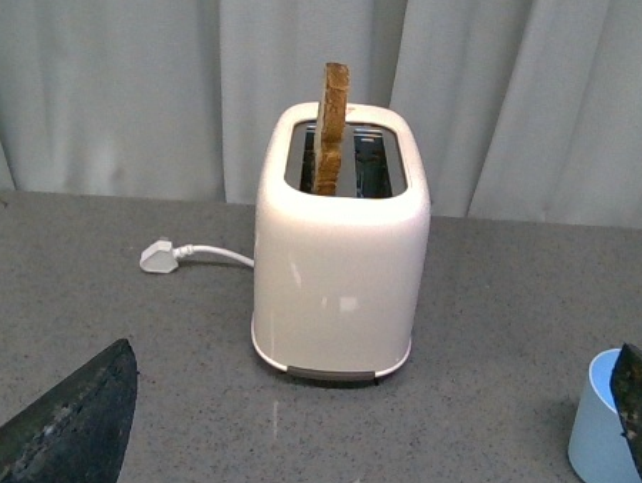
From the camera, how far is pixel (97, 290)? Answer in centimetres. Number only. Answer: 55.8
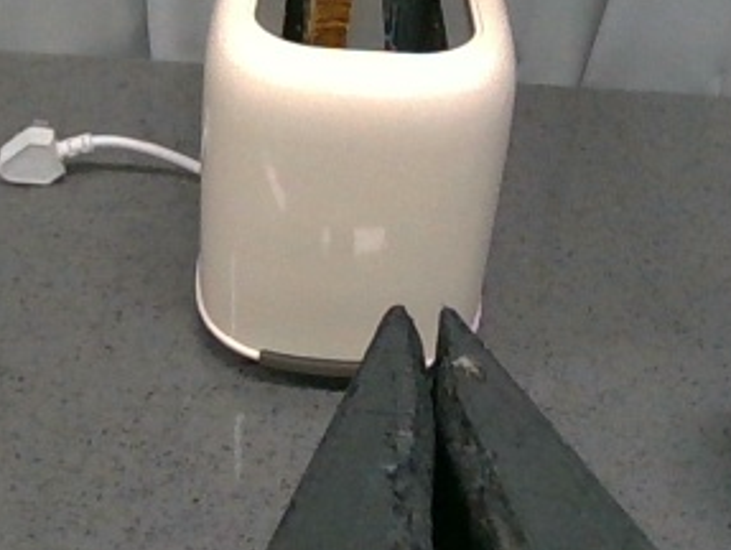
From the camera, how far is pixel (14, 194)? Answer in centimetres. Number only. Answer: 56.9
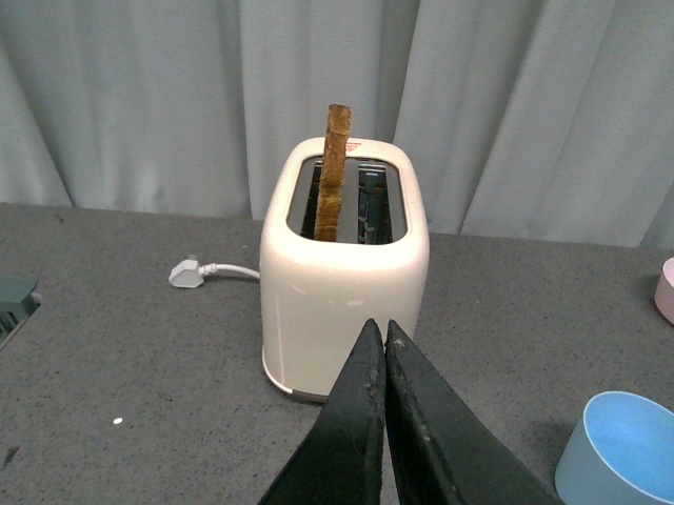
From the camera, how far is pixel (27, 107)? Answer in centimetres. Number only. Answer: 52.9
